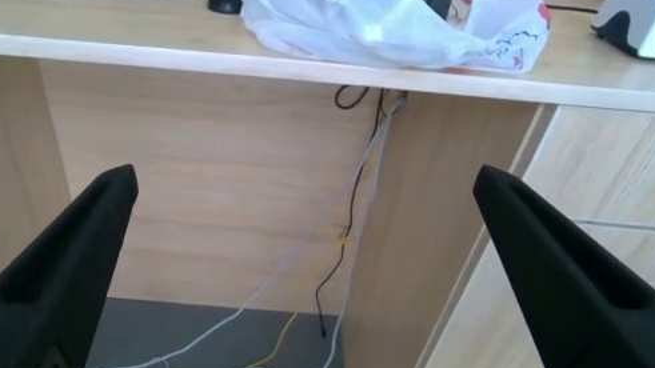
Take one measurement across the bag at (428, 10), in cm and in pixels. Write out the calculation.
Actual size ≈ 30.5 cm
Edge pixels: (243, 10), (547, 10)
Apparent size = 547 − 243 = 304 px
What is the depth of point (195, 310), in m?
1.267
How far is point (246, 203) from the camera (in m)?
1.067
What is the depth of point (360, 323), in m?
1.039
